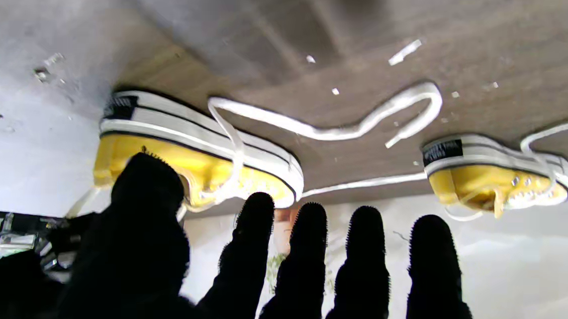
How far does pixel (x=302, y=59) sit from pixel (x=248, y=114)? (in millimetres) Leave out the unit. 72
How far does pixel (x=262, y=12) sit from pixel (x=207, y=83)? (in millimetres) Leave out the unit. 74
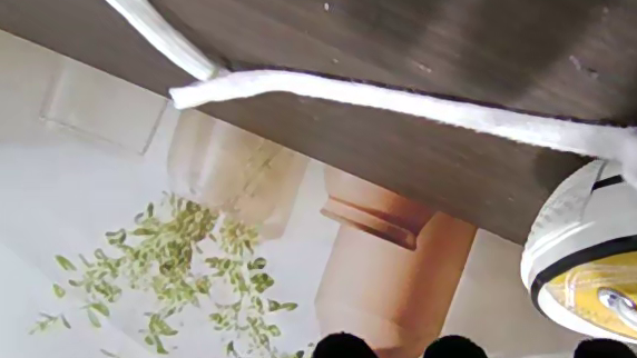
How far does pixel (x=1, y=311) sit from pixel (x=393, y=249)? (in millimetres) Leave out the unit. 217
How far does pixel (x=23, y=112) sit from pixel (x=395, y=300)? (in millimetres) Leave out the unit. 233
